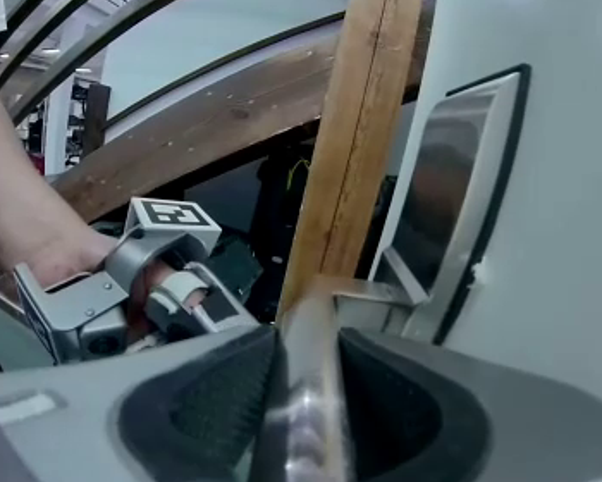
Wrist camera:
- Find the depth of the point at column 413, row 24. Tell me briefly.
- Somewhere near 36.8 centimetres.
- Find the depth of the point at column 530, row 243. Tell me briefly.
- Somewhere near 6.9 centimetres.
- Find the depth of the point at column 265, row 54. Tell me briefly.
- Somewhere near 157.6 centimetres.
